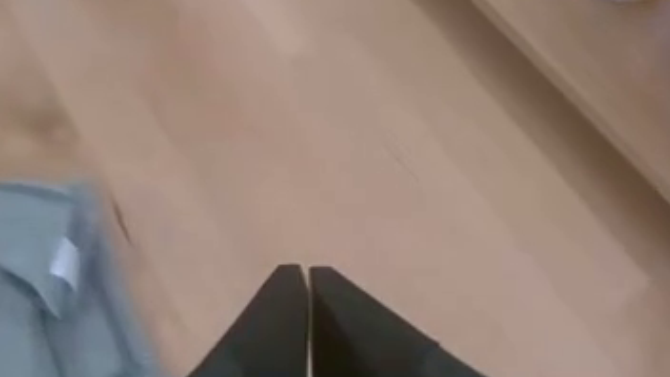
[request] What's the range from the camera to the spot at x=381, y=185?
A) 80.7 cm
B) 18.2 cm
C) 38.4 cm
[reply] C
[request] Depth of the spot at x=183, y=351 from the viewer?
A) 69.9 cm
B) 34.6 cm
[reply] B
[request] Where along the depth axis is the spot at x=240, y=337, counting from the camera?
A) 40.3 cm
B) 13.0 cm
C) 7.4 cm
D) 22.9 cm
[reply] C
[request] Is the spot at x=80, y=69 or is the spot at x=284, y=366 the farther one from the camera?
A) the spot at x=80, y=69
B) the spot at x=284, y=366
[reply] A
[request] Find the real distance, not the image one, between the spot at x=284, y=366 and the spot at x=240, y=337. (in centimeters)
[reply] 0.9 cm
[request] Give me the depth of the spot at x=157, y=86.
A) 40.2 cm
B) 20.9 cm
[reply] A
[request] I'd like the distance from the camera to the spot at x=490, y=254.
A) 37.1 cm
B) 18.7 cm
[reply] A
